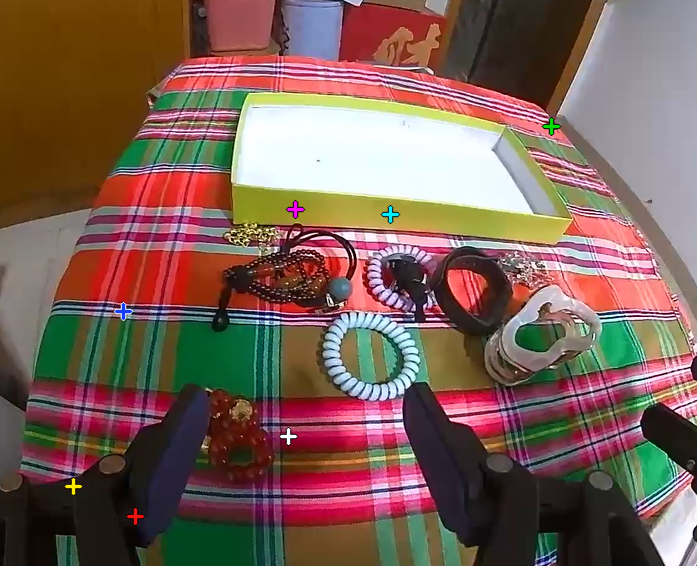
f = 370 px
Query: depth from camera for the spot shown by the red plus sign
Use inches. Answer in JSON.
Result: {"answer_in": 2.2}
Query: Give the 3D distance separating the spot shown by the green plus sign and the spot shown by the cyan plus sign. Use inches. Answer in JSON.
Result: {"answer_in": 16.9}
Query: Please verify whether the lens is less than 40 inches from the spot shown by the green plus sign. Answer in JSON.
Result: {"answer": true}
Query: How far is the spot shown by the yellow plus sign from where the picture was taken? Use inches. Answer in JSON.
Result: {"answer_in": 2.2}
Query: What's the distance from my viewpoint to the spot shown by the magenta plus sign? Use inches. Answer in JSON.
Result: {"answer_in": 9.5}
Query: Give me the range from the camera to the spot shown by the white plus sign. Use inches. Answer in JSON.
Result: {"answer_in": 6.7}
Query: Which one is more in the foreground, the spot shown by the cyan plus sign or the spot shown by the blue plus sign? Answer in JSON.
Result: {"answer": "spot shown by the blue plus sign"}
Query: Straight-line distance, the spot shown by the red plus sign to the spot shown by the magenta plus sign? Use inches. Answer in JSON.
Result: {"answer_in": 8.2}
